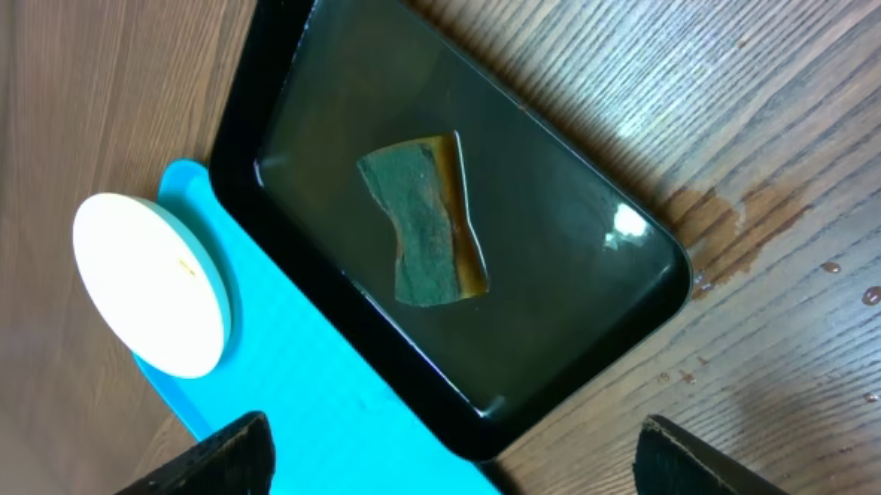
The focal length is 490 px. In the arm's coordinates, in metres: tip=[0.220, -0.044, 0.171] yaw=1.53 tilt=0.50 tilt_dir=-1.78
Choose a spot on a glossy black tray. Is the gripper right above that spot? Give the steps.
Glossy black tray: at (355, 82)
Where the gripper would land: (622, 230)
Offset right in the picture ≈ -0.166 m
Offset up in the picture ≈ 0.070 m
Picture right, in the arm's axes = (cos(yaw), sin(yaw)) = (cos(1.53), sin(1.53)) = (0.041, 0.999)
Picture up, in the arm's axes = (-sin(yaw), cos(yaw)) = (-0.999, 0.041)
Move = offset right · picture right + offset up · picture up = -0.166 · (0.041, 0.999) + 0.070 · (-0.999, 0.041) = (-0.077, -0.163) m
Goal = tip + move = (0.220, -0.044) + (-0.077, -0.163) = (0.143, -0.207) m
Distance to move = √((-0.077)² + (-0.163)²) = 0.180 m
Lined up (within 0.02 m)? 0.180 ≥ 0.02, so no
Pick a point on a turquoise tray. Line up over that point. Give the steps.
Turquoise tray: at (371, 482)
Where the gripper would land: (622, 230)
Offset right in the picture ≈ -0.176 m
Offset up in the picture ≈ -0.246 m
Picture right, in the arm's axes = (cos(yaw), sin(yaw)) = (cos(1.53), sin(1.53)) = (0.041, 0.999)
Picture up, in the arm's axes = (-sin(yaw), cos(yaw)) = (-0.999, 0.041)
Move = offset right · picture right + offset up · picture up = -0.176 · (0.041, 0.999) + (-0.246) · (-0.999, 0.041) = (0.239, -0.186) m
Goal = tip + move = (0.220, -0.044) + (0.239, -0.186) = (0.459, -0.230) m
Distance to move = √(0.239² + (-0.186)²) = 0.303 m
Lined up to begin with (within 0.02 m)? 0.303 ≥ 0.02, so no
